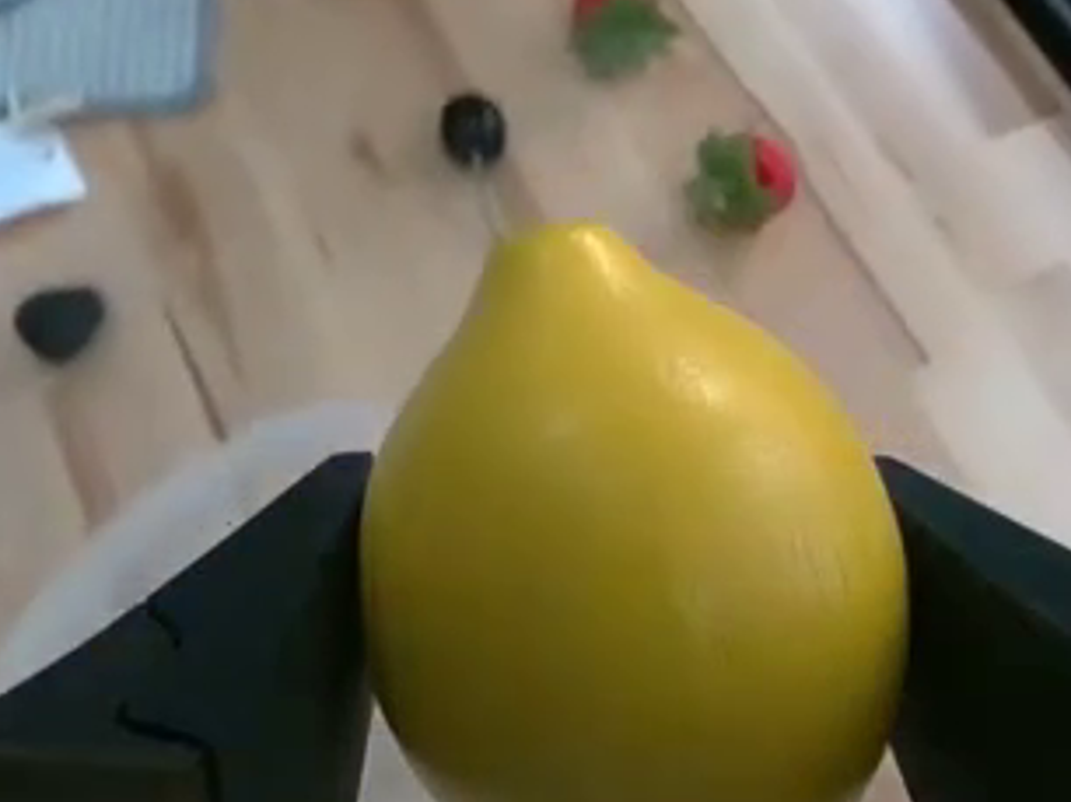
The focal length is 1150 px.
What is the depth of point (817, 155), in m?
0.436
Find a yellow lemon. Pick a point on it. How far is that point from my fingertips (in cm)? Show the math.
Where the fingertips would meet: at (644, 506), depth ≈ 10.9 cm
Yellow lemon: at (624, 576), depth ≈ 7.9 cm
Forward = object depth - fingertip depth = 7.9 - 10.9 = -3.0 cm
Right of the fingertips ≈ -0.4 cm
Down from the fingertips ≈ 0.0 cm
Total distance = √(forward² + right² + down²) = √((-3.0)² + (-0.4)² + 0.0²) = 3.0 cm
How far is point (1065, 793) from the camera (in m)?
0.069
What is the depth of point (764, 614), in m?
0.079
